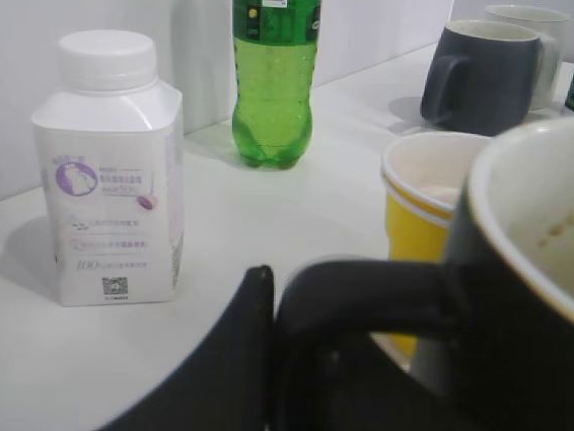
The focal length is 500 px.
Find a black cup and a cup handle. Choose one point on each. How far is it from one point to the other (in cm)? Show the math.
Black cup: pixel (480, 83), depth ≈ 41.7 cm
Cup handle: pixel (437, 105), depth ≈ 41.4 cm
Difference in the image plane ≈ 4.1 cm
Depth difference = 41.7 − 41.4 = 0.3 cm
Distance = √(difference in the image plane² + depth difference²) = √(4.1² + 0.3²) = 4.1 cm
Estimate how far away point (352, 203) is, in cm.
33.1
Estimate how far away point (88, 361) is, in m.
0.209
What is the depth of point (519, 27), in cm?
45.2
